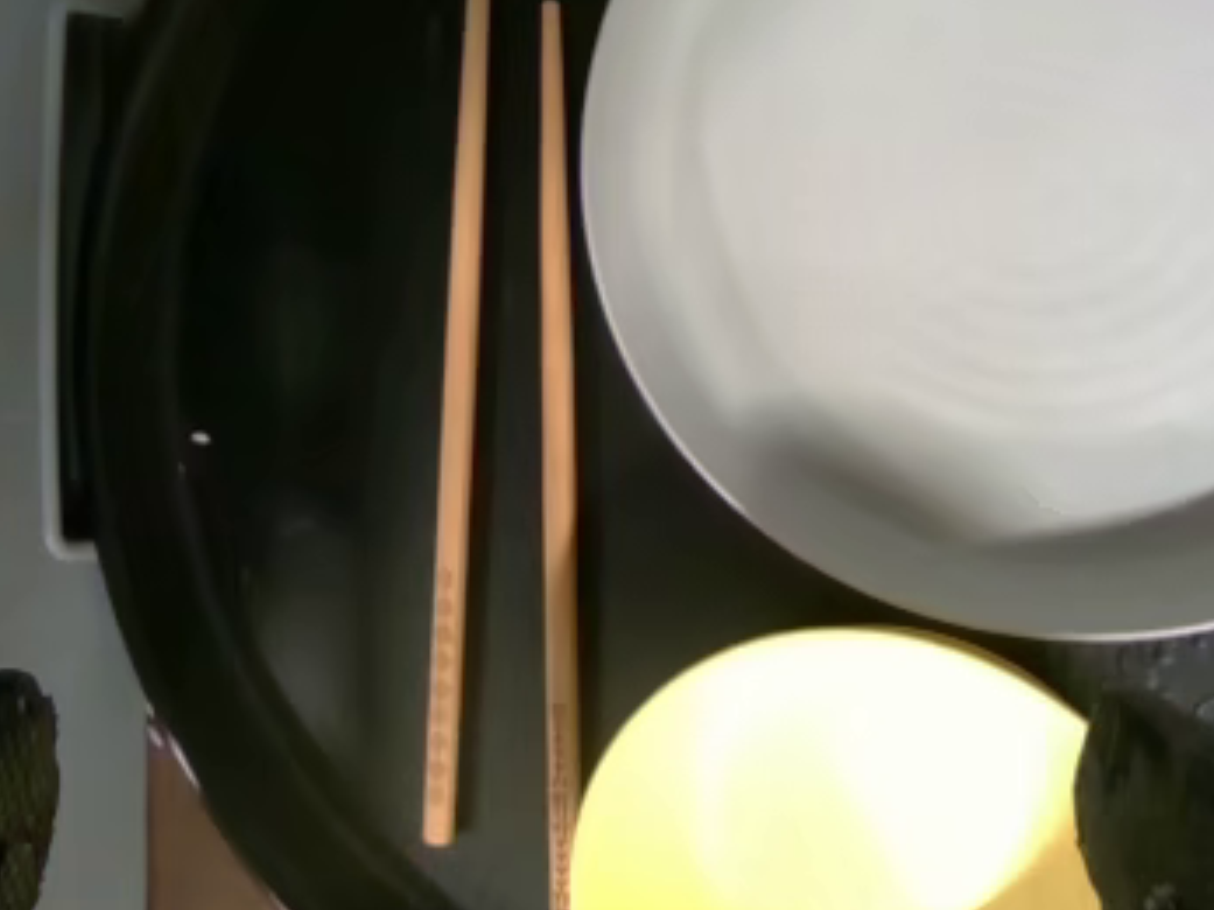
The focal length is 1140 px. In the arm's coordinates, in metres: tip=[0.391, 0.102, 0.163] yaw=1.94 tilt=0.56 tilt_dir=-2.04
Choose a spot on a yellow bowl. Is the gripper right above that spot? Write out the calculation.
Yellow bowl: pixel (830, 799)
Spot straight below the gripper: (861, 465)
Error right in the image ≈ -0.005 m
Error up in the image ≈ -0.075 m
Image right, in the arm's axes = (cos(yaw), sin(yaw)) = (cos(1.94), sin(1.94)) = (-0.361, 0.933)
Image up, in the arm's axes = (-sin(yaw), cos(yaw)) = (-0.933, -0.361)
Move = error right × image right + error up × image up = -0.005 × (-0.361, 0.933) + (-0.075) × (-0.933, -0.361) = (0.072, 0.022) m
New position = tip + move = (0.391, 0.102) + (0.072, 0.022) = (0.463, 0.124) m
Distance to move = √(0.072² + 0.022²) = 0.075 m
Lined up (within 0.02 m)? 0.075 ≥ 0.02, so no
